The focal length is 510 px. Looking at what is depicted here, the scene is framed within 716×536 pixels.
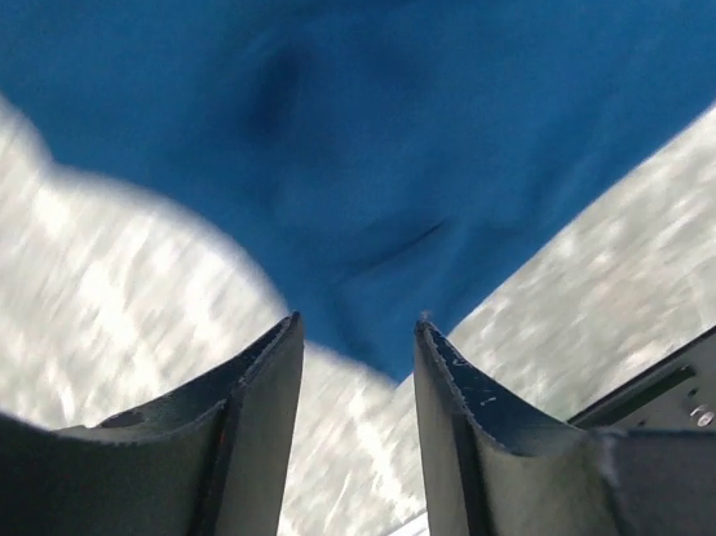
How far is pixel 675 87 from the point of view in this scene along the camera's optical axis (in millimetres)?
234

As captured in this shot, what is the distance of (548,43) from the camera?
215 mm

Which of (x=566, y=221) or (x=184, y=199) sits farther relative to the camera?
(x=566, y=221)

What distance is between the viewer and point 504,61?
0.217 metres

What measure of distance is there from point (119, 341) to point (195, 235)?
0.240ft

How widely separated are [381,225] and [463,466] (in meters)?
0.191

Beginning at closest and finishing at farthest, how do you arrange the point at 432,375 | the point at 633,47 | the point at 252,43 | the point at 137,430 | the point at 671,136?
the point at 137,430
the point at 432,375
the point at 252,43
the point at 633,47
the point at 671,136

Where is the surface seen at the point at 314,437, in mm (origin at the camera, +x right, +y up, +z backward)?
(-27, -105, -315)

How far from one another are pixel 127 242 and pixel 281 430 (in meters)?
0.157

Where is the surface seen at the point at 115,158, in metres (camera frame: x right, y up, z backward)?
(-0.102, 0.046, -0.217)

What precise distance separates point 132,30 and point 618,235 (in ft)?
0.838

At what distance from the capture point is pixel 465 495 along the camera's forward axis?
62 mm

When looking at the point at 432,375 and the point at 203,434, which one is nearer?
the point at 203,434

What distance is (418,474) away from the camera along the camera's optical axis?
1.131 feet

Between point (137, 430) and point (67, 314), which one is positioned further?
point (67, 314)

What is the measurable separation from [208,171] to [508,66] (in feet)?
0.455

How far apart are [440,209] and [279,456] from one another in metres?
0.161

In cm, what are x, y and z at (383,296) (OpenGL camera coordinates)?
(1.4, -1.5, -26.9)

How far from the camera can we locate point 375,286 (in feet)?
0.868

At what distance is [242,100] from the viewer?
21.0 cm

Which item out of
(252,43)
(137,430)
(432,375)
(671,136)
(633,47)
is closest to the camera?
(137,430)

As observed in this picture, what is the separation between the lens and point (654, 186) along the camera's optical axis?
0.264m

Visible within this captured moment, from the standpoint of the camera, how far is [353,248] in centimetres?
25.2
